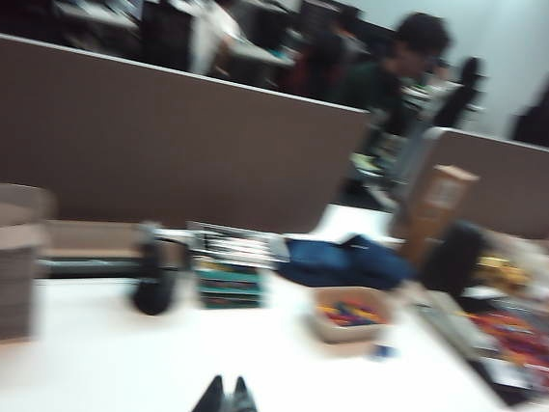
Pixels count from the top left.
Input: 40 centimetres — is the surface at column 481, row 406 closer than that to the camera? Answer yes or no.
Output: No.
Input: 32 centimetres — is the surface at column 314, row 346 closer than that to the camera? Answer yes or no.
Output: No.
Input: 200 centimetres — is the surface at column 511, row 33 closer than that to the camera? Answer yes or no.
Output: No.
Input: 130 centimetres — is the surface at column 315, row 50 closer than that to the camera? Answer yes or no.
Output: No.
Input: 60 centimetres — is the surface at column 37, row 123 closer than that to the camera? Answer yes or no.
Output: No.
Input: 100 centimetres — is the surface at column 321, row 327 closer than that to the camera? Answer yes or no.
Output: Yes.
